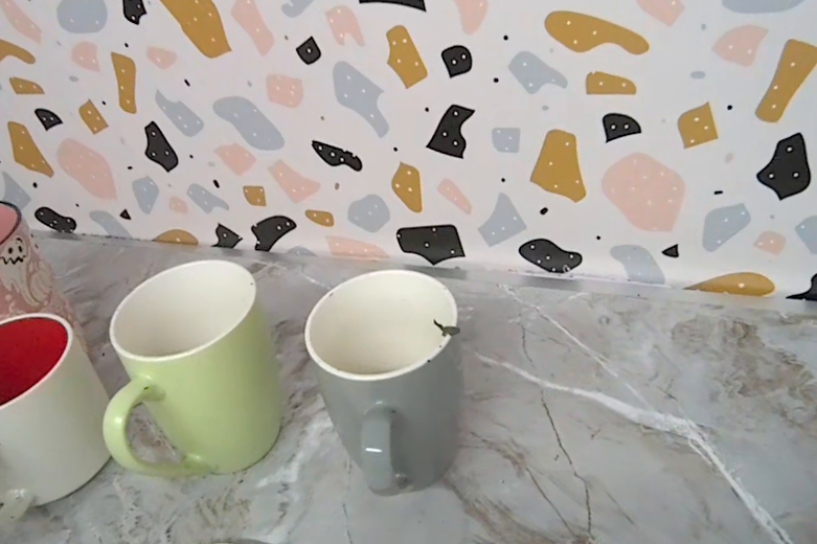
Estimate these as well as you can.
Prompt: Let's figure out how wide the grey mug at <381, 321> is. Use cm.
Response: ~6.9 cm

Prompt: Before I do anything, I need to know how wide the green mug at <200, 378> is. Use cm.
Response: ~8.2 cm

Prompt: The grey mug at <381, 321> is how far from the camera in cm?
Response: ~40.2 cm

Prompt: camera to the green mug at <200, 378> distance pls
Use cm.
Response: ~37.7 cm

